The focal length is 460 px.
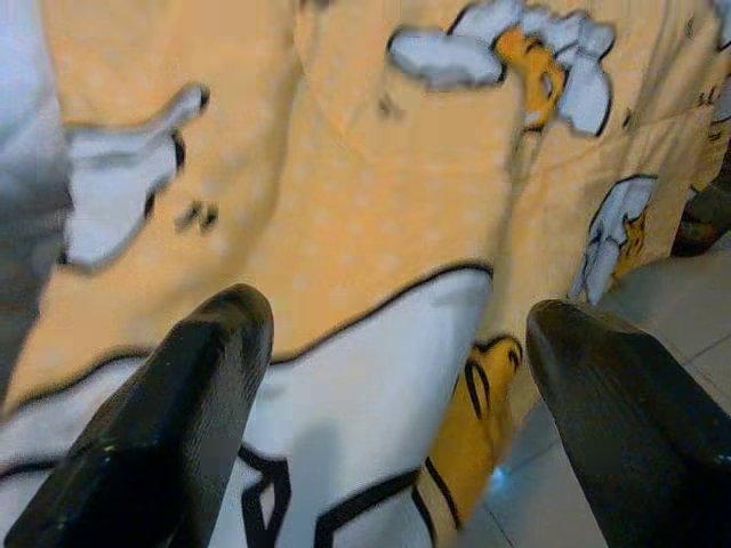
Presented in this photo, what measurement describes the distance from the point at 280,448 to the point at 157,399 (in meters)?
0.130

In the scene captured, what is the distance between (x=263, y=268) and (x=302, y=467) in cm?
9.6

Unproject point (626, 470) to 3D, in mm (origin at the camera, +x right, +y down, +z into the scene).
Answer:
(40, 31, 69)

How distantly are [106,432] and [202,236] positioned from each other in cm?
17.8

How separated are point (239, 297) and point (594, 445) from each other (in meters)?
0.073

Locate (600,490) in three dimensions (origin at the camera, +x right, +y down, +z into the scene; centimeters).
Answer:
(4.0, 3.7, 7.7)

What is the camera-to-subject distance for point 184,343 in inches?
2.91

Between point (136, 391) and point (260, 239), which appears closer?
point (136, 391)

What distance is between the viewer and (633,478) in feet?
0.223

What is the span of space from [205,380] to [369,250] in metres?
0.171

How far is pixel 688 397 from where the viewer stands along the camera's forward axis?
63 mm

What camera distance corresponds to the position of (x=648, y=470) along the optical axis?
0.212ft

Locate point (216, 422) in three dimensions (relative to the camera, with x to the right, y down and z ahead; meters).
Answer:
(-0.023, 0.024, 0.071)

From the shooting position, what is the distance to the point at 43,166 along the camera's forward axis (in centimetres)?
33.7

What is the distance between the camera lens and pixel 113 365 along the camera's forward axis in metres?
0.196

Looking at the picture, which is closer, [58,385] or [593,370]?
[593,370]

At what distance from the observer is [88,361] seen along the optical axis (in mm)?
196

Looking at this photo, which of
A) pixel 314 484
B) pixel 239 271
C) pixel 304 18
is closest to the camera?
pixel 314 484

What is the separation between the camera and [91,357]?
0.197 m

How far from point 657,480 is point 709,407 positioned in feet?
0.040

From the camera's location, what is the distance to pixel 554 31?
48.0cm

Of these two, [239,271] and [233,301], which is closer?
[233,301]

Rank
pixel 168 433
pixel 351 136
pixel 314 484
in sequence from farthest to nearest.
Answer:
pixel 351 136 → pixel 314 484 → pixel 168 433
